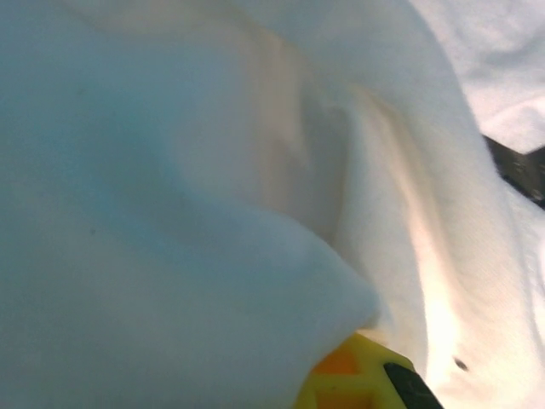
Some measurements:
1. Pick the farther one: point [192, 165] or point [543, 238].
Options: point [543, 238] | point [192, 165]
point [543, 238]
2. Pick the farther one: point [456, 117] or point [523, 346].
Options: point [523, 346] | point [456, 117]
point [523, 346]
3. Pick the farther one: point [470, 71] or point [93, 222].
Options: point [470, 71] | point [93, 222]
point [470, 71]
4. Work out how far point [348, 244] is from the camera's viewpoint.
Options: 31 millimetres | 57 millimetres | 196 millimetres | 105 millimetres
105 millimetres
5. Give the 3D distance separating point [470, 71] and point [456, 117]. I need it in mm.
15 millimetres
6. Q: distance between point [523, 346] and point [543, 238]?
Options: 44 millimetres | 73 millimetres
44 millimetres
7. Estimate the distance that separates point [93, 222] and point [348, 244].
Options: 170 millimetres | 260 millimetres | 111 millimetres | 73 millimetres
73 millimetres
